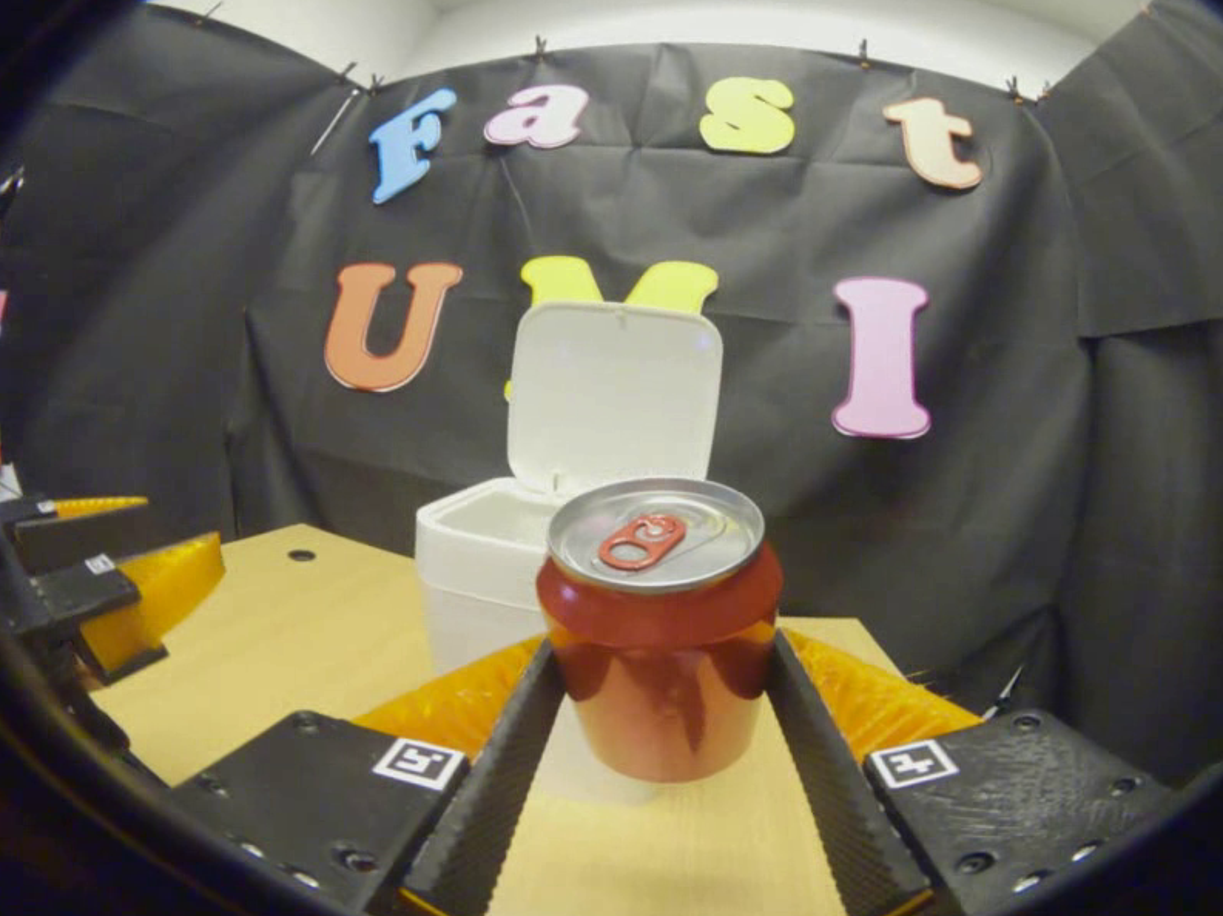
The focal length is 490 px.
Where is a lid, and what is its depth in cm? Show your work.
Location: (613, 407)
Endpoints: (513, 393), (716, 406)
Span in the image = sqrt((716 - 513)^2 + (406 - 393)^2) = 203 px
True span ≈ 19.3 cm
Distance = focal length * true span / span in the image = 490 * 19.3 / 203 = 46.6 cm
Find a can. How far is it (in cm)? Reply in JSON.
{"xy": [660, 572], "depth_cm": 9.9}
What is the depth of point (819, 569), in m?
0.768
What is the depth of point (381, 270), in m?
0.862
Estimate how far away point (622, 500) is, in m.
0.128
